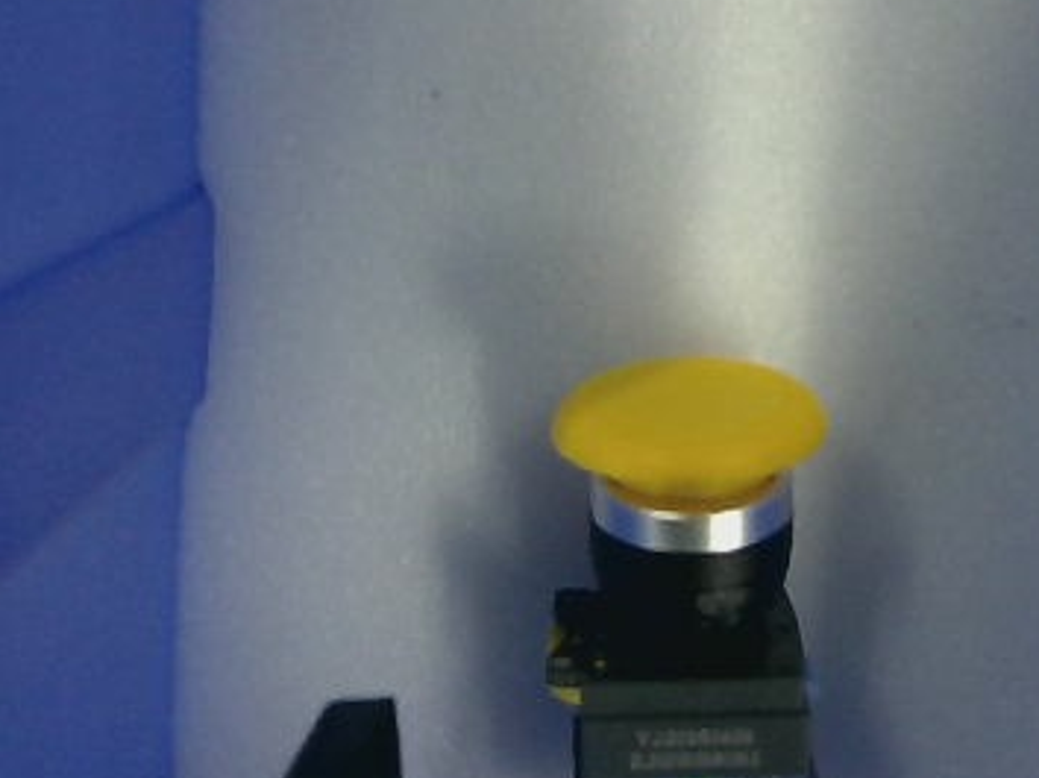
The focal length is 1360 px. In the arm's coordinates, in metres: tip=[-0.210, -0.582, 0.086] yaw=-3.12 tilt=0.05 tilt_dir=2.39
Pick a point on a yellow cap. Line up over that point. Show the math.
Yellow cap: pixel (691, 433)
Spot straight below the gripper: (784, 616)
Error right in the picture ≈ -0.012 m
Error up in the picture ≈ 0.027 m
Picture right, in the arm's axes = (cos(yaw), sin(yaw)) = (cos(-3.12), sin(-3.12)) = (-1.000, -0.022)
Picture up, in the arm's axes = (-sin(yaw), cos(yaw)) = (0.022, -1.000)
Move = error right * picture right + error up * picture up = -0.012 * (-1.000, -0.022) + 0.027 * (0.022, -1.000) = (0.013, -0.027) m
New position = tip + move = (-0.210, -0.582) + (0.013, -0.027) = (-0.197, -0.609) m
Distance to move = sqrt(0.013^2 + (-0.027)^2) = 0.030 m
Already lined up (within 0.02 m)? 0.030 >= 0.02, so no
